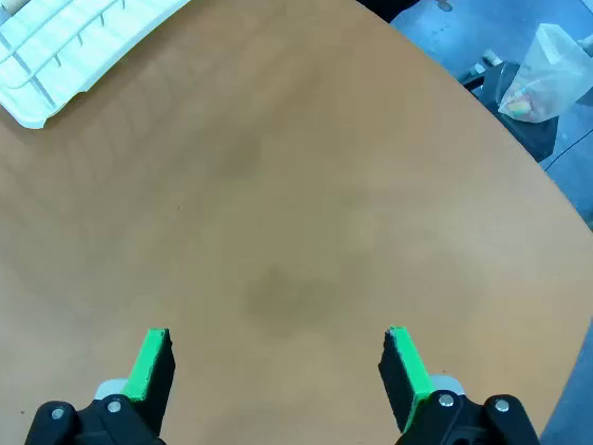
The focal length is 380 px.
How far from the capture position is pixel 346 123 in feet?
1.094

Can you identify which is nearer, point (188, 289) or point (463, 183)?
point (188, 289)

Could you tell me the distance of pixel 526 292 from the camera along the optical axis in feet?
1.133

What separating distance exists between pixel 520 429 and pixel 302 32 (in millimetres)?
358

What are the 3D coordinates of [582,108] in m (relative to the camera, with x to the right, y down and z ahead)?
(1.538, -0.630, 1.587)

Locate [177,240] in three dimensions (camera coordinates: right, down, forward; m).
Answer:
(-0.093, 0.014, 0.290)

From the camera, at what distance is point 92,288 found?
0.271m

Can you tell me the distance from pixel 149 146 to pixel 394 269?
230mm

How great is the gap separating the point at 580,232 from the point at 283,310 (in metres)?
0.369

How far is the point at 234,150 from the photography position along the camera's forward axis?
310 millimetres

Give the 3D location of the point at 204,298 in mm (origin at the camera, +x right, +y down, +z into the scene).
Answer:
(-71, 59, 287)

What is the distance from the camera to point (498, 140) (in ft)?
1.204

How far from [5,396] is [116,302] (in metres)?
0.145

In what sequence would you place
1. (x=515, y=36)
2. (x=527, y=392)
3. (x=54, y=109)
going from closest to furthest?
(x=54, y=109) → (x=527, y=392) → (x=515, y=36)

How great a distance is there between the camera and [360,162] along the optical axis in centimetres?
33.0

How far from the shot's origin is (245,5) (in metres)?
0.335

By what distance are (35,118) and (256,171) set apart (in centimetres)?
19.9

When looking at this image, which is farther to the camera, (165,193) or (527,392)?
(527,392)

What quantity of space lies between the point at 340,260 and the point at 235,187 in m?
0.104

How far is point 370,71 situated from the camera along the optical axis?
1.141 feet

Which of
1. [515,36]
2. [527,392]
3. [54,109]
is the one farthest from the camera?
[515,36]

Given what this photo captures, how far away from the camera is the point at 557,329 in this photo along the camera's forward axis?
1.144ft
